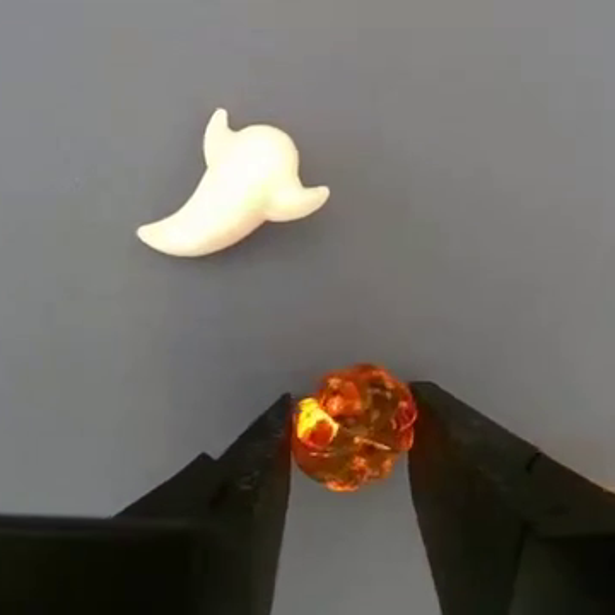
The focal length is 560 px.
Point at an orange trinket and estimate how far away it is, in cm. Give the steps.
Pixel: (352, 426)
Endpoints: (307, 474), (400, 381)
Apparent size = sqrt((400 - 307)^2 + (474 - 381)^2) = 132 px
Real size ≈ 2.3 cm
Depth = focal length * real size / apparent size = 560 * 2.3 / 132 = 9.8 cm
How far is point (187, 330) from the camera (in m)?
0.107
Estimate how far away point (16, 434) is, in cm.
10.8
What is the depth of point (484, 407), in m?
0.111
